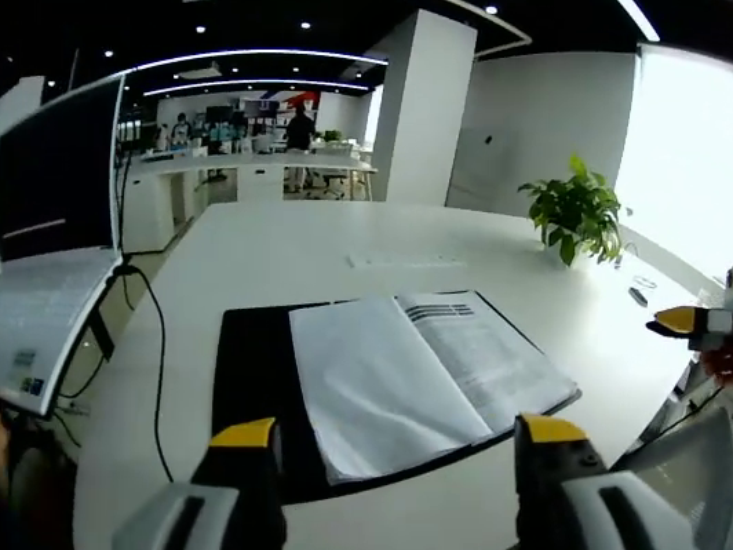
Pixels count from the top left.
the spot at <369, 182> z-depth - 327 centimetres
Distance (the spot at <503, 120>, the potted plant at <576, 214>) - 297 centimetres
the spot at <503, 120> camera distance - 292 centimetres
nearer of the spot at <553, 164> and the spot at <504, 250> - the spot at <504, 250>
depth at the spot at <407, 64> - 232 centimetres
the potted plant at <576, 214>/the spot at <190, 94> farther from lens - the spot at <190, 94>
